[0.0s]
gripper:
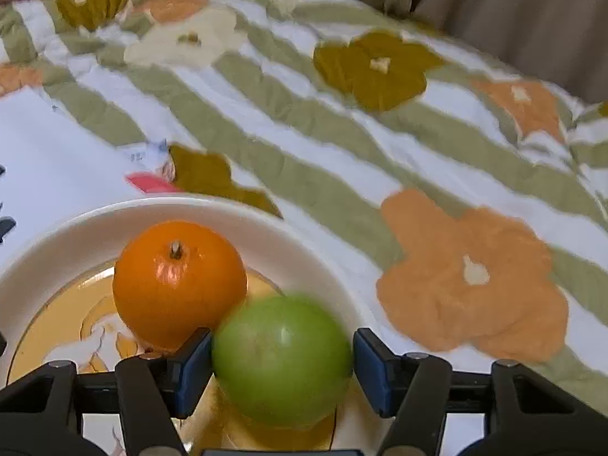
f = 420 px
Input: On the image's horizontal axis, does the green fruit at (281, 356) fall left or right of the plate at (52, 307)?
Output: Right
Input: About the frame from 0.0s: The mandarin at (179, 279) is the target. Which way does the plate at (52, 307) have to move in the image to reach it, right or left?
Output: Right
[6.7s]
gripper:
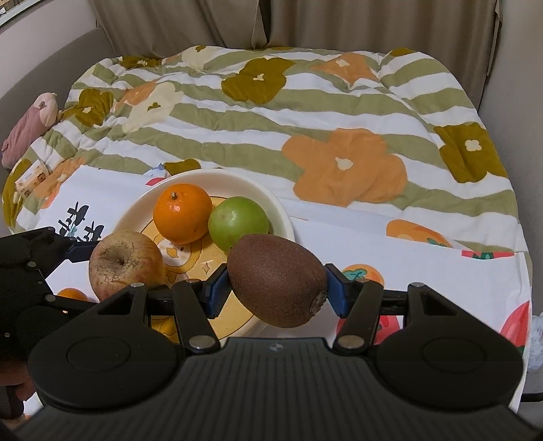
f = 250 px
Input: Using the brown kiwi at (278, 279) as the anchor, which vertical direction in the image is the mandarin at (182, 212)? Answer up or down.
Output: Up
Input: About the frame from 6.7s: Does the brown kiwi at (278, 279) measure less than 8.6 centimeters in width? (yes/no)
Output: Yes
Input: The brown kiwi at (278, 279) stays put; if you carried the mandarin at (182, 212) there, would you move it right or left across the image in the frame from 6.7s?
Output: Right
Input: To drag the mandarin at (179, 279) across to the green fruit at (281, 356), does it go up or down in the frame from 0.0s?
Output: Down
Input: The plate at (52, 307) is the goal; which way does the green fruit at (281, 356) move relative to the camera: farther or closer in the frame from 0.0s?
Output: Farther
